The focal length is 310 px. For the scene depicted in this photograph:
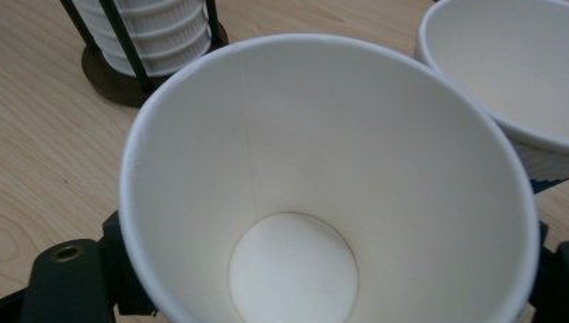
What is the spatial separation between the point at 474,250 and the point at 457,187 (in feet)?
0.053

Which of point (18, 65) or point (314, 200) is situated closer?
point (314, 200)

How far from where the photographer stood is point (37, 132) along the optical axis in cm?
19.2

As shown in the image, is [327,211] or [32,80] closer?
[327,211]

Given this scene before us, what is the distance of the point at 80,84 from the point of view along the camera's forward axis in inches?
8.51

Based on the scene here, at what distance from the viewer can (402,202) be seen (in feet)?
0.310

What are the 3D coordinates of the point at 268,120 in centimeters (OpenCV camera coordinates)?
(-0.5, -1.3, 9.4)

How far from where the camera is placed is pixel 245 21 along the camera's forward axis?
26.3cm

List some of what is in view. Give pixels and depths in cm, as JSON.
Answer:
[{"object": "upright white paper cup", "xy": [317, 204], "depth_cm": 13.3}]

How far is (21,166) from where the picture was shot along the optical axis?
178 millimetres

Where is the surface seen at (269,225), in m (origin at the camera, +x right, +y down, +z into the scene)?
(-0.007, 0.029, 0.138)

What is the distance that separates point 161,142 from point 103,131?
0.155 m

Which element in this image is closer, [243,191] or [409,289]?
[409,289]

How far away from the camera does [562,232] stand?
6.53 inches

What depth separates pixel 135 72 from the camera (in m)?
0.185

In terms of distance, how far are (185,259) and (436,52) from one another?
4.89 inches

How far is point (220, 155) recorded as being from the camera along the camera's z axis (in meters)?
0.092

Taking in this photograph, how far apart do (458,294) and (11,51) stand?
325 millimetres
